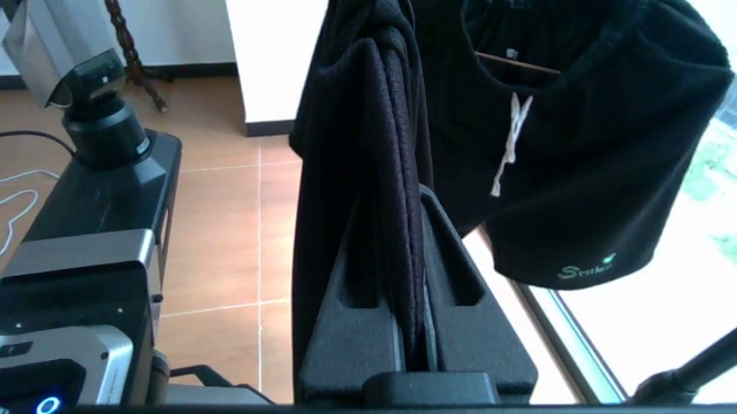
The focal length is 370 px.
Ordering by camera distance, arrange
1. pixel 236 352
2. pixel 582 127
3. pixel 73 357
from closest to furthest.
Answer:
pixel 73 357 < pixel 582 127 < pixel 236 352

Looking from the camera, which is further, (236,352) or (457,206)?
(236,352)

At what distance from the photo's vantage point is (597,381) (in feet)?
3.382

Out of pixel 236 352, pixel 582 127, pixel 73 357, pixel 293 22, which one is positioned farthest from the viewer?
pixel 293 22

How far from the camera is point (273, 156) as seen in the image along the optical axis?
1781mm

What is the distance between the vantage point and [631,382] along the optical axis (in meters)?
1.011

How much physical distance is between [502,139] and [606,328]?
0.929 meters

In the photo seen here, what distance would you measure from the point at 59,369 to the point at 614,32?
66.8 centimetres

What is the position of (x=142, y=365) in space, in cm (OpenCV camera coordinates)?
(-22.7, 15.9, 37.1)

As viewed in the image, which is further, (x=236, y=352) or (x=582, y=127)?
(x=236, y=352)

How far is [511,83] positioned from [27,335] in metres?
0.617

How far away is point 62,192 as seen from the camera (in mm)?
464

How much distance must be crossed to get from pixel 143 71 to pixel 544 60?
2268 mm

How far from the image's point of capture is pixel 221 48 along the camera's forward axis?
7.271ft

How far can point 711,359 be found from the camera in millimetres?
303

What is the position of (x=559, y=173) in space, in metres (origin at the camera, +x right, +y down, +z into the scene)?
(0.276, -0.051, 0.528)

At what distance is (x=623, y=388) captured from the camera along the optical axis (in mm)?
1005

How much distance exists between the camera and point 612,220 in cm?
54.4

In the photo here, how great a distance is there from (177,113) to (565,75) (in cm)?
211.8

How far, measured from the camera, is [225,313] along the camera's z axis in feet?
3.920

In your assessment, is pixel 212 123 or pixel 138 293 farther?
pixel 212 123

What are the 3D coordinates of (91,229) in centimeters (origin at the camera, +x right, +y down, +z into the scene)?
(-32.4, 2.5, 43.2)

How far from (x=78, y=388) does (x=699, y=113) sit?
70.1 cm
